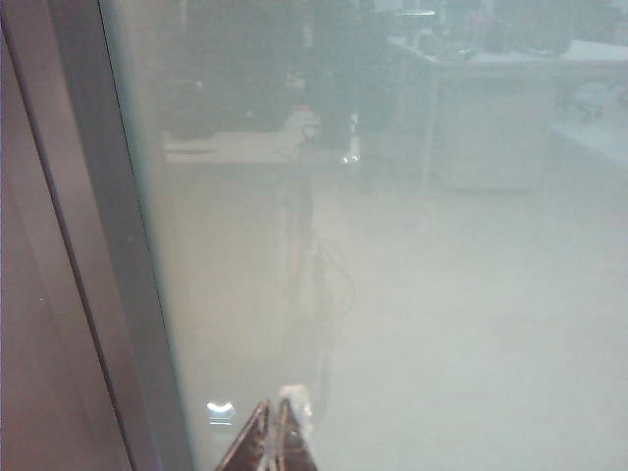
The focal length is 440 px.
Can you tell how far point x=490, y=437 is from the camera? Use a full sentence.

From the lens, point x=490, y=437 is about 0.392 m away.

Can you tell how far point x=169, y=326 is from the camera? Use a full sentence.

From the lens, point x=169, y=326 is about 0.378 m away.

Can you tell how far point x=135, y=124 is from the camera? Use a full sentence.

From the lens, point x=135, y=124 is about 0.311 m away.

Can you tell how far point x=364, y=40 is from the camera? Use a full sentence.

From the lens, point x=364, y=40 is about 0.278 m away.

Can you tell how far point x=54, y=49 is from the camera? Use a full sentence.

From the lens, point x=54, y=49 is about 0.256 m away.

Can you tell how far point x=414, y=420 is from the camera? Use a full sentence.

From the lens, point x=414, y=420 is about 0.393 m away.

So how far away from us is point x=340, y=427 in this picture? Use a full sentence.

The z-distance from the camera to point x=340, y=427 is 0.404 m.

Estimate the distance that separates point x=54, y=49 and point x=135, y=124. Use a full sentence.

As the crow flies, point x=54, y=49 to point x=135, y=124 is 0.067 m.

